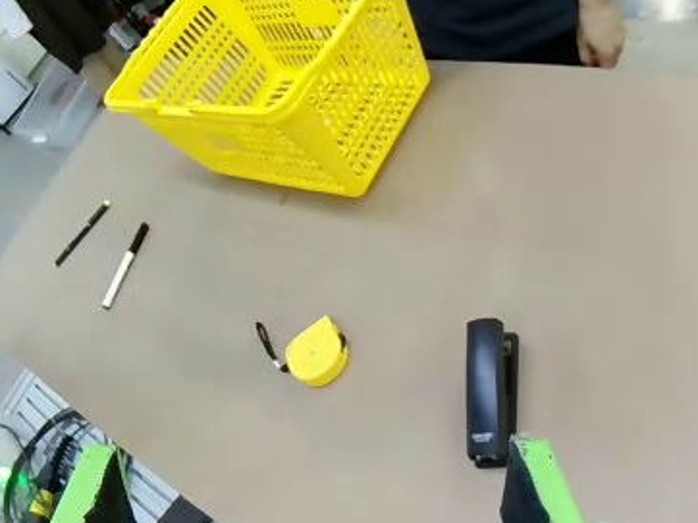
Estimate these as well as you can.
Gust hitting the black stapler on its outward-facing side: would it move left or right in the photo? Answer: Left
To get the black stapler more centred, should the arm rotate the camera a bit right? Answer: Yes
